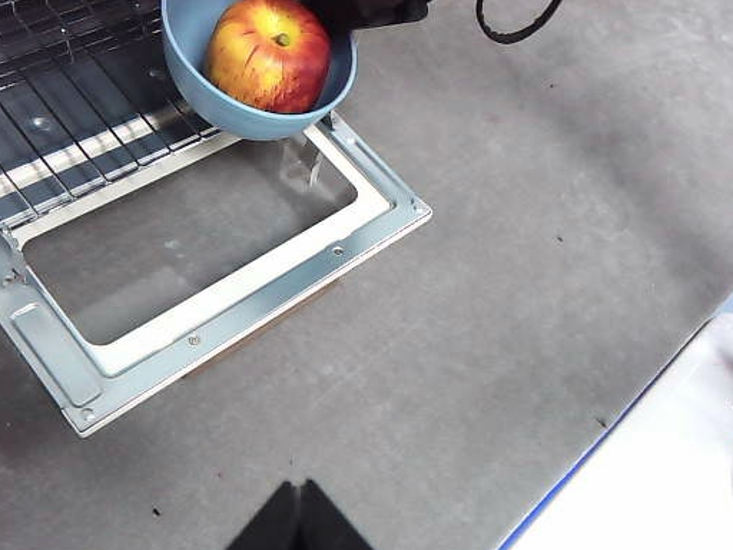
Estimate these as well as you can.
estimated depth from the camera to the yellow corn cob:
no yellow corn cob visible
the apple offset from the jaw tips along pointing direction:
336 mm
